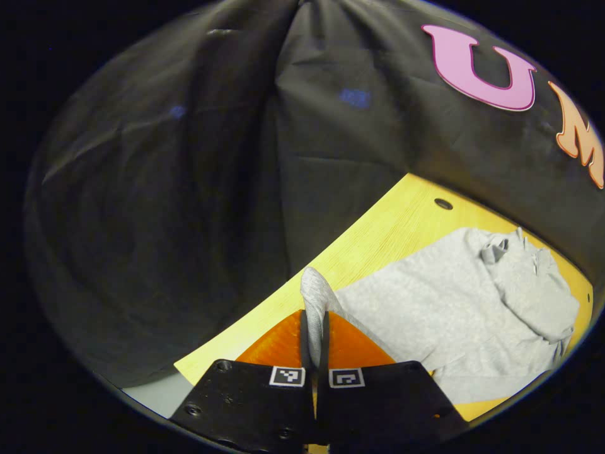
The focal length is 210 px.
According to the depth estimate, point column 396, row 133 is 47 cm from the camera.
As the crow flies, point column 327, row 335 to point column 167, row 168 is 38 cm.
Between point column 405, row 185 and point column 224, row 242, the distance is 53 cm.
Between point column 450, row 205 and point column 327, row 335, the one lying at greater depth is point column 450, row 205.
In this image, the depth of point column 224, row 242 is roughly 52 cm.
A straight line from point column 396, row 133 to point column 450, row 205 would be 27 cm long.
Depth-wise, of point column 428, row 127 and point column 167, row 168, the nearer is point column 167, row 168.
